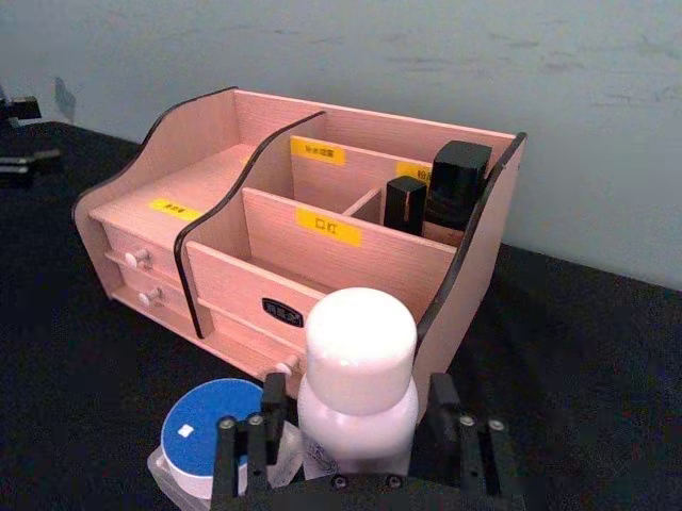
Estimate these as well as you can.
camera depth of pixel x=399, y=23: 38.4 centimeters
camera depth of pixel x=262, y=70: 48.8 centimeters
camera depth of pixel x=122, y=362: 30.4 centimeters
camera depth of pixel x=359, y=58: 42.0 centimeters
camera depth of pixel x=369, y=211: 30.0 centimeters
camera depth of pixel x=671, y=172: 33.4 centimeters
